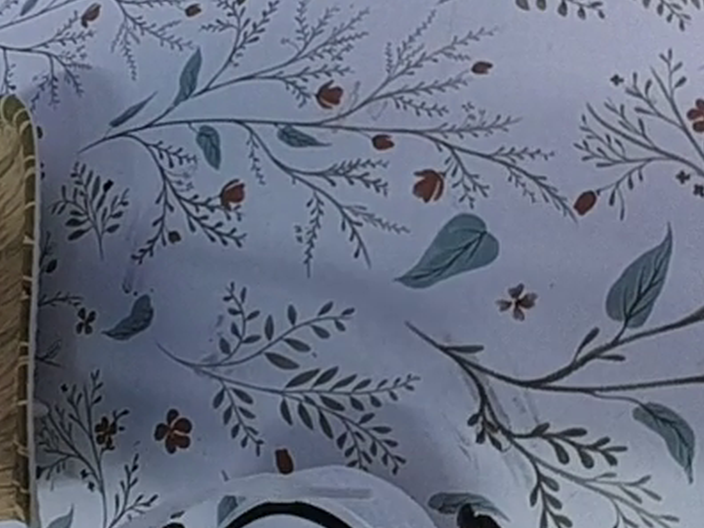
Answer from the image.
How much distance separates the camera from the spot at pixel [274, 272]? 21.5 cm
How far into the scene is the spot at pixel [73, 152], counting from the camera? 27.3 cm
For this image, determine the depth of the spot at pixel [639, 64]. 18.1 cm
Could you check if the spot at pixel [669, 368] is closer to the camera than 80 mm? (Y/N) N
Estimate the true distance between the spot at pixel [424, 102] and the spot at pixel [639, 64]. 7.7 cm
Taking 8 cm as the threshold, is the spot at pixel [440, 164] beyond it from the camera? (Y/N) Y
